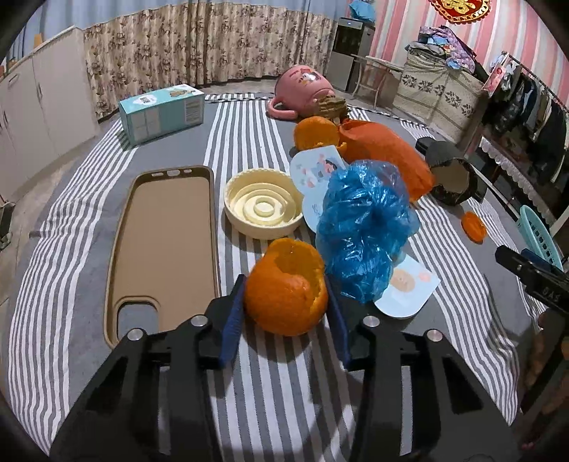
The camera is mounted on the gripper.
Prompt: Starting a slow upward pan at the bottom of the picture, which would a viewer see before the other: the cream lid or the hollow orange peel?
Response: The hollow orange peel.

Prompt: In a Cartesian frame with y pointing up over the image, would subtracting the y of the hollow orange peel from the y of the cream lid give a negative or positive number?
Response: Positive.

